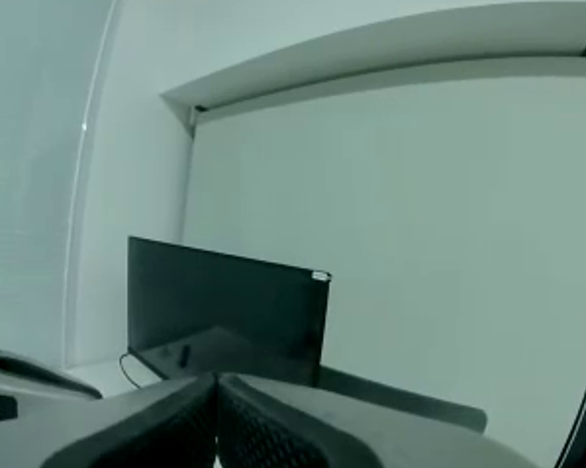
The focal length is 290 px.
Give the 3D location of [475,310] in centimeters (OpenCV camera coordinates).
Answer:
(42.9, 17.4, 66.5)

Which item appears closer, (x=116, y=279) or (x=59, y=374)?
(x=59, y=374)

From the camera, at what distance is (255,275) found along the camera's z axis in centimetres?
51.4

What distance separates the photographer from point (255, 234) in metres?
0.957

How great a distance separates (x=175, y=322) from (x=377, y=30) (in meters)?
0.876

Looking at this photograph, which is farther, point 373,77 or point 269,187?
point 269,187

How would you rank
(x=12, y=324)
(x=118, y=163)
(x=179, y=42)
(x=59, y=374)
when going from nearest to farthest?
(x=59, y=374)
(x=12, y=324)
(x=118, y=163)
(x=179, y=42)

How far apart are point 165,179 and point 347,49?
2.609 ft

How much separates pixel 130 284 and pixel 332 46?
89.4 cm

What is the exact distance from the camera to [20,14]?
0.532 metres

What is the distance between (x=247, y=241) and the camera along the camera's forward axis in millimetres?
969

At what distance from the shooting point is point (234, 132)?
1025mm

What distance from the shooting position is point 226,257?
0.548 meters

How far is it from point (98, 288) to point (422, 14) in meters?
1.250

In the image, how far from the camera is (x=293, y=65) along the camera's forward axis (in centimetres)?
83.2

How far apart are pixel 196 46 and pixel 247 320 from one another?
996mm

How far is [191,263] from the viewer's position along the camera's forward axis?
0.610 meters

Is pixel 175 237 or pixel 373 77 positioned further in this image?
pixel 175 237

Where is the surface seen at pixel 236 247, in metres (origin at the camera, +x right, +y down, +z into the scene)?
(-0.191, 0.048, 0.992)

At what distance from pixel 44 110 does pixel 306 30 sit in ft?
2.755

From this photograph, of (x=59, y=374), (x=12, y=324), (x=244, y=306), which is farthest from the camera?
(x=12, y=324)

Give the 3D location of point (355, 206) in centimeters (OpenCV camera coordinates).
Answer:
(17.0, -7.3, 81.2)

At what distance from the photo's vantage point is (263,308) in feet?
1.661
